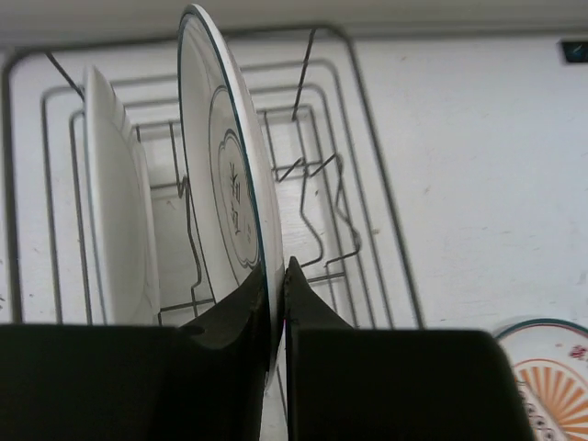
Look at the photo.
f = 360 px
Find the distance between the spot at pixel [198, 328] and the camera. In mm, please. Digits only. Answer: 77
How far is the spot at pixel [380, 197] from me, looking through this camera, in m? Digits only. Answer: 0.374
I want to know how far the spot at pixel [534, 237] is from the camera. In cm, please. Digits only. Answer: 38.6
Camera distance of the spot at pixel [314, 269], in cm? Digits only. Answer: 35.2
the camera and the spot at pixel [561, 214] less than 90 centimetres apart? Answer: yes
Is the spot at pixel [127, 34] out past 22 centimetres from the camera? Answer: yes
